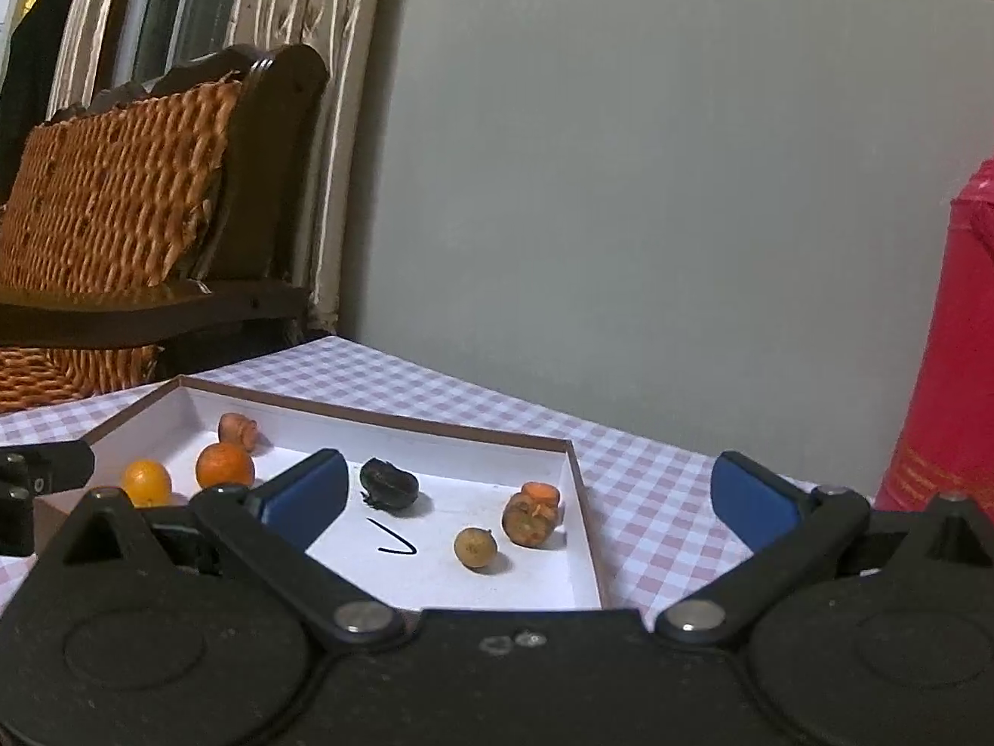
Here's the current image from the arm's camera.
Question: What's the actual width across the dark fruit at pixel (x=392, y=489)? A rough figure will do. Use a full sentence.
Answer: The estimated width of the dark fruit at pixel (x=392, y=489) is 4 centimetres.

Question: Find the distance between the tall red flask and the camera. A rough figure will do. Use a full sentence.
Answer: The estimated depth of the tall red flask from the camera is 31 centimetres.

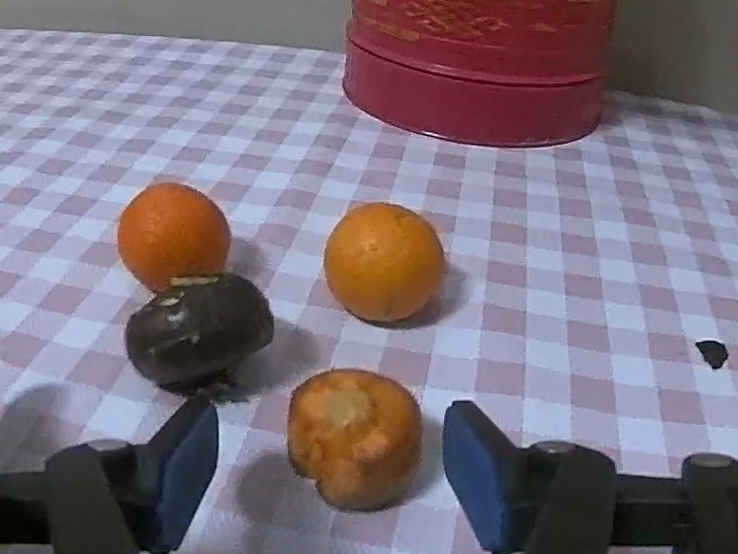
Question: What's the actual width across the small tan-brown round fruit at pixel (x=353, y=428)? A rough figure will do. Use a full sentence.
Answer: The estimated width of the small tan-brown round fruit at pixel (x=353, y=428) is 3 centimetres.

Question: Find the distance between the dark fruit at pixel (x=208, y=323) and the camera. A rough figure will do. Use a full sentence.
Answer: The estimated depth of the dark fruit at pixel (x=208, y=323) from the camera is 18 centimetres.

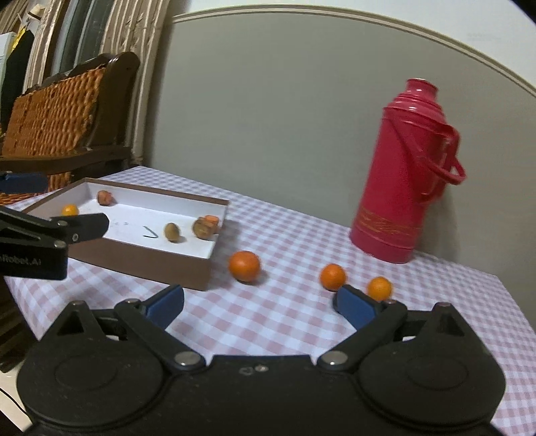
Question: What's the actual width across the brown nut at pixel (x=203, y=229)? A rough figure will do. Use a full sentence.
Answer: The estimated width of the brown nut at pixel (x=203, y=229) is 3 centimetres.

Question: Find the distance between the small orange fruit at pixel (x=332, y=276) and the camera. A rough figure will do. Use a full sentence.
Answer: The estimated depth of the small orange fruit at pixel (x=332, y=276) from the camera is 32 centimetres.

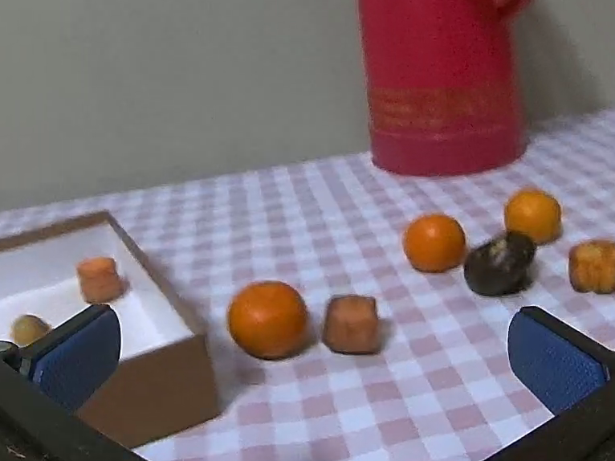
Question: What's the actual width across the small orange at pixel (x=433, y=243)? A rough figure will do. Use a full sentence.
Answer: The estimated width of the small orange at pixel (x=433, y=243) is 4 centimetres.

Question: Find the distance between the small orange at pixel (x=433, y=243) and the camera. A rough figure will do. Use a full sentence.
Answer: The estimated depth of the small orange at pixel (x=433, y=243) from the camera is 35 centimetres.

